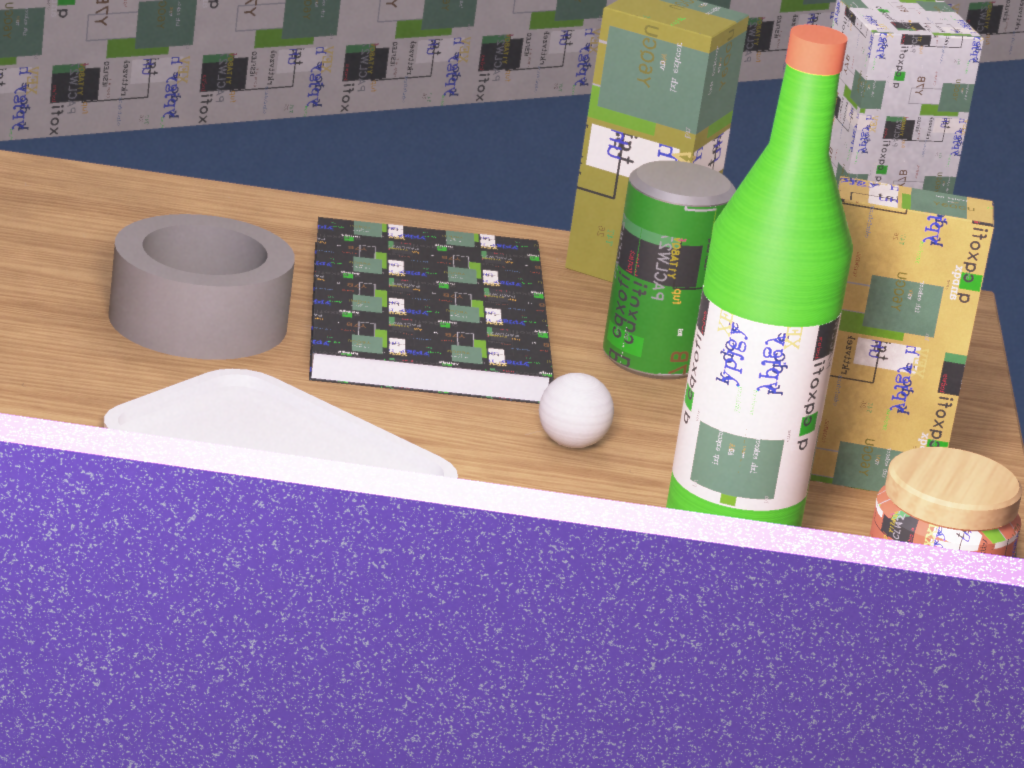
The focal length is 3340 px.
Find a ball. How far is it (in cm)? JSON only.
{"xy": [576, 410], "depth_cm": 192.7}
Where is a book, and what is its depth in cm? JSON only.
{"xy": [429, 311], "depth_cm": 205.9}
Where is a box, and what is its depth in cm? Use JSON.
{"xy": [651, 109], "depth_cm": 213.2}
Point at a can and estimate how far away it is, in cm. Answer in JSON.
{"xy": [662, 266], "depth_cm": 202.3}
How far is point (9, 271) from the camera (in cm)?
207.8
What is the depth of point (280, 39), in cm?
499.4
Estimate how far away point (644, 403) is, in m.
2.023
